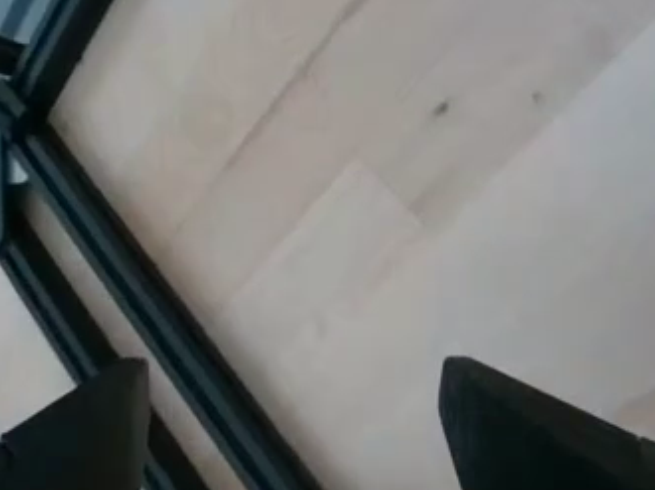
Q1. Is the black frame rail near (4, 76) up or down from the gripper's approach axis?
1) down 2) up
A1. 2

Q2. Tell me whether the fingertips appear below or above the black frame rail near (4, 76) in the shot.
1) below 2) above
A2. 1

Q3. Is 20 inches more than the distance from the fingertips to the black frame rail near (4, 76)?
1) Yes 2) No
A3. 1

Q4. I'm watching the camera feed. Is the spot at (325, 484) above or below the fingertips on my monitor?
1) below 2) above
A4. 1

